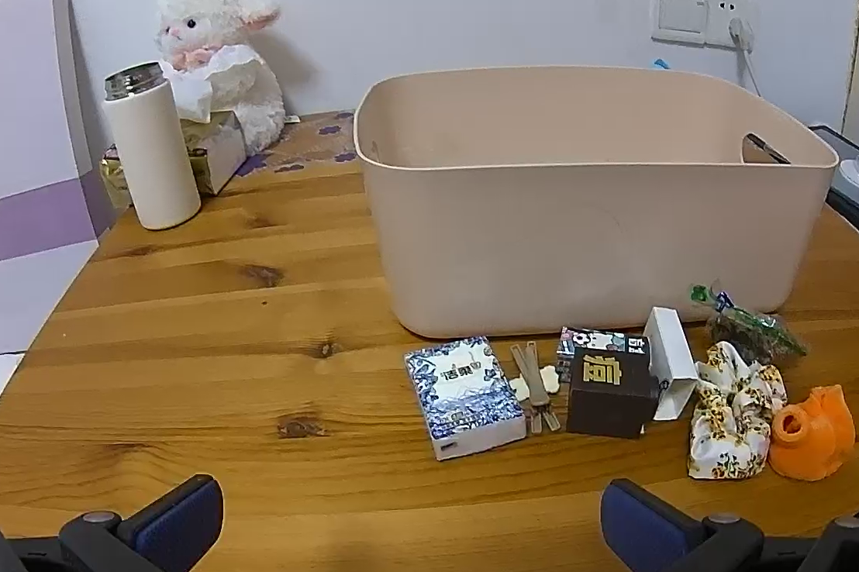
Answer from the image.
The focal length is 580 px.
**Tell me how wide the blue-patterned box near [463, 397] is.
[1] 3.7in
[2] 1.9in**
[2] 1.9in

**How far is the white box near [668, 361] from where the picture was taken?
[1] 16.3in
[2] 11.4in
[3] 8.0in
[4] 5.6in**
[2] 11.4in

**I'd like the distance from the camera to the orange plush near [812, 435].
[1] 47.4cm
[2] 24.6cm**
[2] 24.6cm

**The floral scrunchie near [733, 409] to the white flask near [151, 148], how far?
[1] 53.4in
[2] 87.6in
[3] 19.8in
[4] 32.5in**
[3] 19.8in

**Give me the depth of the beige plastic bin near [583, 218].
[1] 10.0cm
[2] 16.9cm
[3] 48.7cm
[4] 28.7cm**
[4] 28.7cm

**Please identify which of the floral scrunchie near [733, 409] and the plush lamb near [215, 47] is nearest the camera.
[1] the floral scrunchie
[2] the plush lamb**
[1] the floral scrunchie

